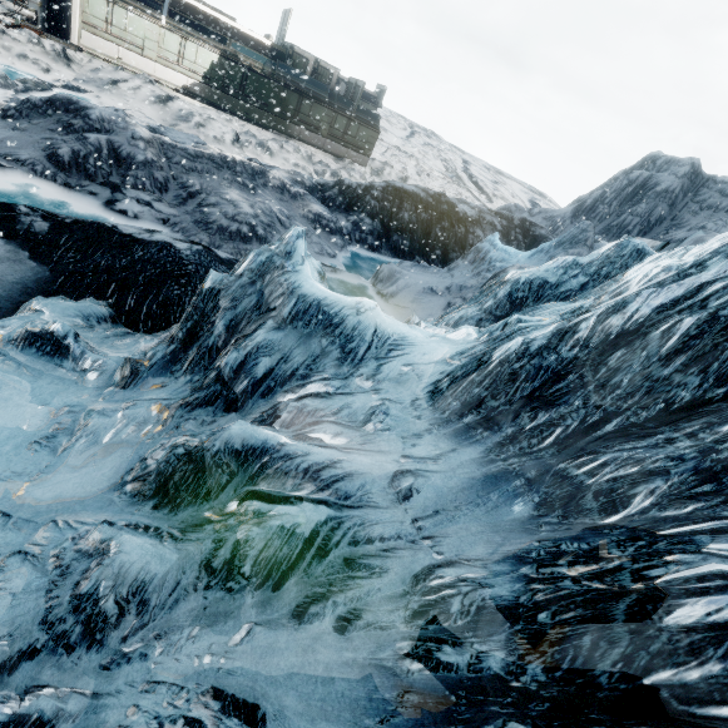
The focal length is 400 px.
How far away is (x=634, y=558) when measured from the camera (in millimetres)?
1535

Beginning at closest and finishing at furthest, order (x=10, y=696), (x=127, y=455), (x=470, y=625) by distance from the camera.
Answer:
(x=470, y=625), (x=10, y=696), (x=127, y=455)

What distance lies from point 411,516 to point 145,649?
1470mm

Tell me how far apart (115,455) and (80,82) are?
80.2ft

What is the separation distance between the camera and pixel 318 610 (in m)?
1.94

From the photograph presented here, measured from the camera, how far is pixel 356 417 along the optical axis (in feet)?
9.50

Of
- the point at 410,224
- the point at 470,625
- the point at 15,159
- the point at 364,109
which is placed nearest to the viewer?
the point at 470,625

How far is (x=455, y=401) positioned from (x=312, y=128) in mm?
29795

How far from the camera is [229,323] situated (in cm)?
375

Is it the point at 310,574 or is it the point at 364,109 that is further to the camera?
the point at 364,109

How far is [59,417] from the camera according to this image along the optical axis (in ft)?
12.5

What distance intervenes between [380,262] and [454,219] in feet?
22.0

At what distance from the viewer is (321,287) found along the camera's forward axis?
3.70 meters

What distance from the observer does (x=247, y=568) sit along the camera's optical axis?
209cm

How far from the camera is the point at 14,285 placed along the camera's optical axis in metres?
6.12

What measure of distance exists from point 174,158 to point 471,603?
14.7 meters

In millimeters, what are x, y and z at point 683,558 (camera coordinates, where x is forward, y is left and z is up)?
(1414, -1094, -665)

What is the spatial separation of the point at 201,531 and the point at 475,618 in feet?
5.18

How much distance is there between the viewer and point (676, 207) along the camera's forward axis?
28849 mm

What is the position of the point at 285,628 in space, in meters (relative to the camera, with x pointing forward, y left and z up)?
(1.94, 0.38, -1.27)

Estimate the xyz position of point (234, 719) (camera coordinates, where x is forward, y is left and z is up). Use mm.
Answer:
(1530, 492, -1349)

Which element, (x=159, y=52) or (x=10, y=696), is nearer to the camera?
(x=10, y=696)

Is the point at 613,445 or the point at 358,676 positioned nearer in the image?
the point at 358,676
